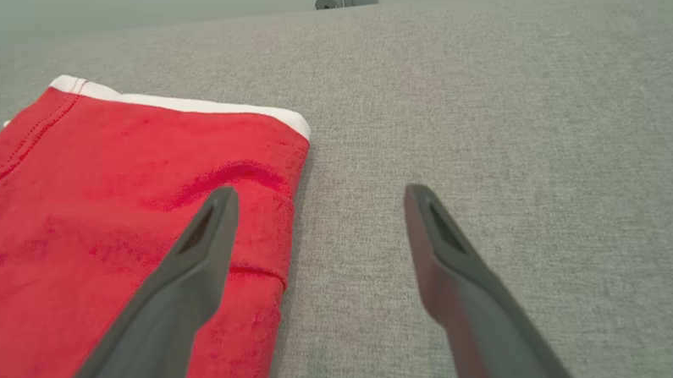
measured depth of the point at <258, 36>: 0.328 metres
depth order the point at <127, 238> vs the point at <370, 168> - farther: the point at <370, 168>
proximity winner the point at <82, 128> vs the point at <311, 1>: the point at <82, 128>
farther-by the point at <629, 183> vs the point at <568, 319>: 0.034 metres
